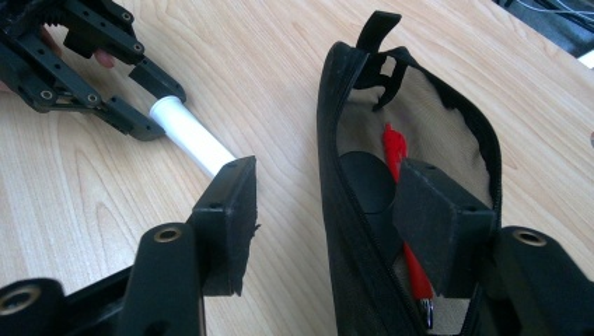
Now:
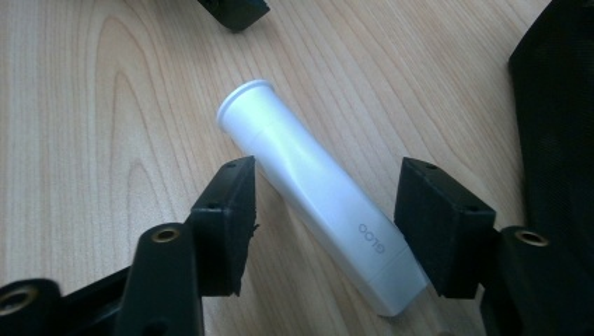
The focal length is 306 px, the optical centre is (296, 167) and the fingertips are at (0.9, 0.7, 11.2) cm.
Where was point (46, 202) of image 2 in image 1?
[47, 238]
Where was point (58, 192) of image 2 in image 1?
[52, 230]
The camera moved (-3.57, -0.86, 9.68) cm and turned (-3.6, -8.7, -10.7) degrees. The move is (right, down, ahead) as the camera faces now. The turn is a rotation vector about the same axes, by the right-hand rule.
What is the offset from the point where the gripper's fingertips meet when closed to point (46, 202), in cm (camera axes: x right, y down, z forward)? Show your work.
Same point in image 1: (47, 238)
Lens distortion: small
With the camera's turn undone = (47, 238) rotated by (3.6, 8.7, 10.7) degrees = (112, 174)
Disparity in x = 112 - 46 = 66 px
Pixels from centre = 112 - 296 = -184 px
Depth = (focal length * move right - pixels from centre * move ahead) / disparity = (306 * (-3.57) - (-184) * 9.68) / 66 = (-1092.42 - (-1781.12)) / 66 = 688.7 / 66 = 10.4 cm
Right of the camera = (x - centre x) * depth / focal length = (46 - 296) * 10.4 / 306 = -8.5 cm
Down from the camera = (y - centre y) * depth / focal length = (202 - 167) * 10.4 / 306 = 1.2 cm
Offset = (right, down, depth) - fingertips = (-8.5, 1.2, 10.4) - (0.9, 0.7, 11.2) = (-9.4, 0.5, -0.8) cm
Is that point where the fingertips would close? no
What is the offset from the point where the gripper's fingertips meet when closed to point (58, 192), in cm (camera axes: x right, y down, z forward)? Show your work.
Same point in image 1: (52, 230)
Lens distortion: small
With the camera's turn undone = (52, 230) rotated by (3.6, 8.7, 10.7) degrees = (117, 168)
Disparity in x = 117 - 58 = 59 px
Pixels from centre = 117 - 296 = -179 px
Depth = (focal length * move right - pixels from centre * move ahead) / disparity = (306 * (-3.57) - (-179) * 9.68) / 59 = (-1092.42 - (-1732.72)) / 59 = 640.3 / 59 = 10.9 cm
Right of the camera = (x - centre x) * depth / focal length = (58 - 296) * 10.9 / 306 = -8.5 cm
Down from the camera = (y - centre y) * depth / focal length = (192 - 167) * 10.9 / 306 = 0.9 cm
Offset = (right, down, depth) - fingertips = (-8.5, 0.9, 10.9) - (0.9, 0.7, 11.2) = (-9.4, 0.2, -0.3) cm
Is that point where the fingertips would close? no
